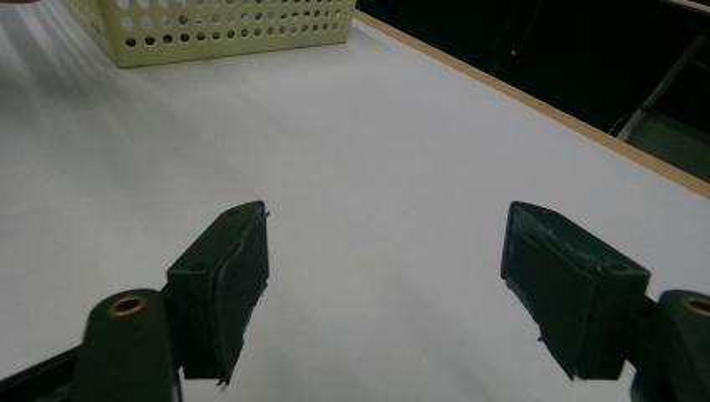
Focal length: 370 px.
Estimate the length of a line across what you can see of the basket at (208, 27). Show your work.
Physical size: about 27.0 cm
Edge pixels: (91, 33), (349, 33)
Size in the image = 349 - 91 = 258 px
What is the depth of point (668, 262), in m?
0.251
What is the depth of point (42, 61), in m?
0.297
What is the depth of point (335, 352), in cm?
16.0
